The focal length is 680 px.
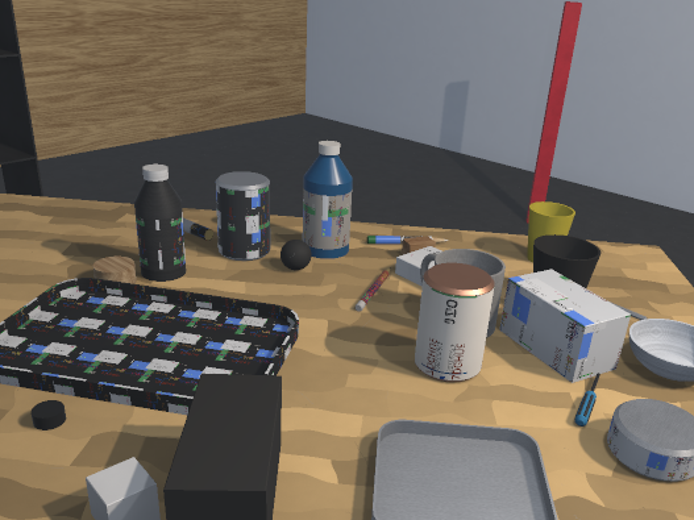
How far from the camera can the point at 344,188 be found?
0.963 m

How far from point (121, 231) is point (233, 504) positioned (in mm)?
678

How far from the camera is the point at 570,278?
837 millimetres

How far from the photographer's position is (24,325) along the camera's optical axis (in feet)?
2.558

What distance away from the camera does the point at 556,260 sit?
83.1cm

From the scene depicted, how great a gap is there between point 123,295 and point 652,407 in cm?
61.7

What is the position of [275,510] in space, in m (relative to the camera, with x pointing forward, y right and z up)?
(0.540, -0.057, -0.200)

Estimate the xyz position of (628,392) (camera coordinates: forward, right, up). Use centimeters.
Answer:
(71.3, 30.3, -14.3)

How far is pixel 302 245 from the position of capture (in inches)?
36.86

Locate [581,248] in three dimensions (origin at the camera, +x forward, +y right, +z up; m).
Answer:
(0.889, 0.309, 0.016)

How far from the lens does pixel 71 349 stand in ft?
2.425

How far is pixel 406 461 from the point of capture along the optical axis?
59.5 cm

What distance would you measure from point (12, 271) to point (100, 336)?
8.89 inches

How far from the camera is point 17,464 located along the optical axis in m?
0.579

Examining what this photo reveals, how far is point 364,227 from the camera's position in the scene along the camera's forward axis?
1120mm

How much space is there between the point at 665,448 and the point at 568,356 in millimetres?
165

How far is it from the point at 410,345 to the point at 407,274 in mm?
178
